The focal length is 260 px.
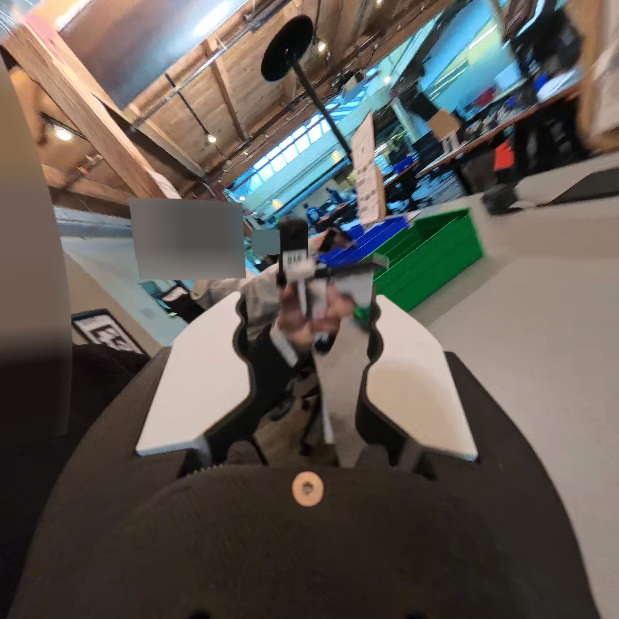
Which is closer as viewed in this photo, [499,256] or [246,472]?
[246,472]

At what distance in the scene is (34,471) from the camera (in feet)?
0.71

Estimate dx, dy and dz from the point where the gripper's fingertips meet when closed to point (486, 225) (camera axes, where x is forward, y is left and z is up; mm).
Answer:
(484, -430, 196)

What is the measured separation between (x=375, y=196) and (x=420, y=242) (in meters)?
0.62

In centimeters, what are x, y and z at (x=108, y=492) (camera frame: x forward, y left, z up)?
(5.3, 4.1, -3.7)

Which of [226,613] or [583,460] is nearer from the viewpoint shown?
[226,613]

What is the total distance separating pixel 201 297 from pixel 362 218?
3.072 feet

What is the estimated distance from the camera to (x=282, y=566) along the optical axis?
41 mm

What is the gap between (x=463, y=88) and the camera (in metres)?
5.00

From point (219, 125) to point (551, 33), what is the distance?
4.93 metres

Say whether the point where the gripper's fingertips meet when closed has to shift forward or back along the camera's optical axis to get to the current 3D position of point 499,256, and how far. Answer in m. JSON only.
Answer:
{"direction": "forward", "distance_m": 0.341}

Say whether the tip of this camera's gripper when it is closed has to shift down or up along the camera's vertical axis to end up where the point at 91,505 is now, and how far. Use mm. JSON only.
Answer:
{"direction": "down", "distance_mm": 45}

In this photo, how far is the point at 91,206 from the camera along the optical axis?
405.5 centimetres

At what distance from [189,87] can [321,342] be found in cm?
480.1

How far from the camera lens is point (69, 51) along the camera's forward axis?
1855 mm

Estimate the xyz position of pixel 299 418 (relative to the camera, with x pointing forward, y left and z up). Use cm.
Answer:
(178.2, 6.7, -74.9)

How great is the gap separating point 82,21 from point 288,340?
2766 millimetres

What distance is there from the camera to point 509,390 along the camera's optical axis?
269 millimetres

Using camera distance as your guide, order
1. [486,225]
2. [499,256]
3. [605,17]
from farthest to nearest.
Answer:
[486,225]
[499,256]
[605,17]

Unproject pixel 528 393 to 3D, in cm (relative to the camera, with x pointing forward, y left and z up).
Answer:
(25.6, -21.6, -8.3)

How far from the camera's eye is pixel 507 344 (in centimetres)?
31.7

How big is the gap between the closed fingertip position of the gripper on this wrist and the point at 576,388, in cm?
26.7

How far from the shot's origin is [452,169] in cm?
277.0

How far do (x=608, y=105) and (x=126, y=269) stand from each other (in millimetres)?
5308

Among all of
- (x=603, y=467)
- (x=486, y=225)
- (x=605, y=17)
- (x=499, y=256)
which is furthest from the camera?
(x=486, y=225)

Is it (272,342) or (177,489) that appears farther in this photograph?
(272,342)

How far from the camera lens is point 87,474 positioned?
5.5cm
